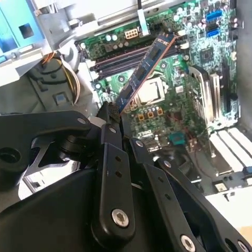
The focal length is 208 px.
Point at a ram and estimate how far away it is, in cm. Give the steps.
Position in the image: (146, 71)
Opposite edges: (117, 106), (169, 33)
Size in the image = sqrt((169 - 117)^2 + (106 - 33)^2) = 90 px
Real size ≈ 6.1 cm
Distance from the camera = focal length * real size / size in the image = 208 * 6.1 / 90 = 14.1 cm
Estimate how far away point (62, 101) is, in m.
0.396
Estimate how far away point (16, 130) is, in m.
0.080
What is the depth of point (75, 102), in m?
0.372
